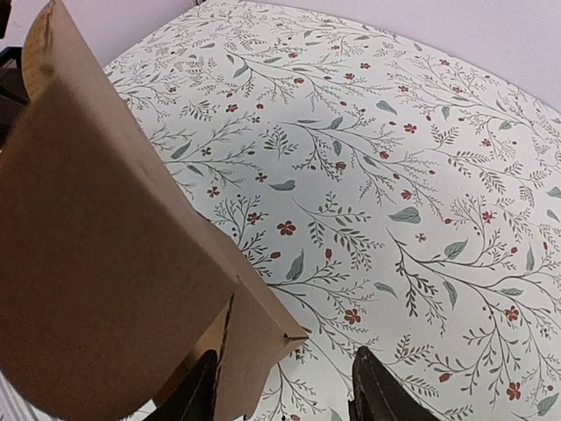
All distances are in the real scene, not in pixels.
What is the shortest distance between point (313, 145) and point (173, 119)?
0.206 meters

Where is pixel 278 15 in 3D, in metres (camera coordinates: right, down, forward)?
(-0.007, -0.401, 0.533)

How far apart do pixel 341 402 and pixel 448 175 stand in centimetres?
25.7

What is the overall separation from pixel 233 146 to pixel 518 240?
1.139 ft

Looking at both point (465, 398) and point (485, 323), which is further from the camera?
point (485, 323)

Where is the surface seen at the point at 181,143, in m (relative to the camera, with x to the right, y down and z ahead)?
(-0.130, -0.085, 0.368)

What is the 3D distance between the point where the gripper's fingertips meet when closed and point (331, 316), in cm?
16.2

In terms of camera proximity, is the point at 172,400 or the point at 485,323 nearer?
the point at 172,400

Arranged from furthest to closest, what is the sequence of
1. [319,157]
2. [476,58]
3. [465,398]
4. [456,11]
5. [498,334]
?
[476,58]
[456,11]
[319,157]
[498,334]
[465,398]

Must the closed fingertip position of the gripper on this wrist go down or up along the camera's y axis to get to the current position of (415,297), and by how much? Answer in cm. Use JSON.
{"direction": "down", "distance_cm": 2.7}

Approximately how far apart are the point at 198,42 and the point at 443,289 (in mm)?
576

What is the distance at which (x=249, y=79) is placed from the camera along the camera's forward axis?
0.420 m

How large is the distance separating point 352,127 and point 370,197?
0.101m

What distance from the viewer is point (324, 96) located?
0.382m

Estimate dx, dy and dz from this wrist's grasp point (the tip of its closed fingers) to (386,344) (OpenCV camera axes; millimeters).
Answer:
(87, 62, 133)

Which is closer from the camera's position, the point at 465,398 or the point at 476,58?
the point at 465,398

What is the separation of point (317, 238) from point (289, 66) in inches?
11.37

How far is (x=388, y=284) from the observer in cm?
25.2

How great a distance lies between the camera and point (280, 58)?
0.441 m

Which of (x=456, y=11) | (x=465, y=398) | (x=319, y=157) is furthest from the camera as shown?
(x=456, y=11)

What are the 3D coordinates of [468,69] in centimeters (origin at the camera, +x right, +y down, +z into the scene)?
(31.2, -23.2, 39.5)

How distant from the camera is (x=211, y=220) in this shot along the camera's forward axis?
0.305 meters

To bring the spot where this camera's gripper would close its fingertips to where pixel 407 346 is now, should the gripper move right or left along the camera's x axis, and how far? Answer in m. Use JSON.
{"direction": "right", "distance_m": 0.106}

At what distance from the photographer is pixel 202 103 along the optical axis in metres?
0.403

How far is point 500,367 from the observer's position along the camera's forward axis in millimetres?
195

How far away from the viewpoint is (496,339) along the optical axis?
208 mm

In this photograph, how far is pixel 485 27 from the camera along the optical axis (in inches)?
13.44
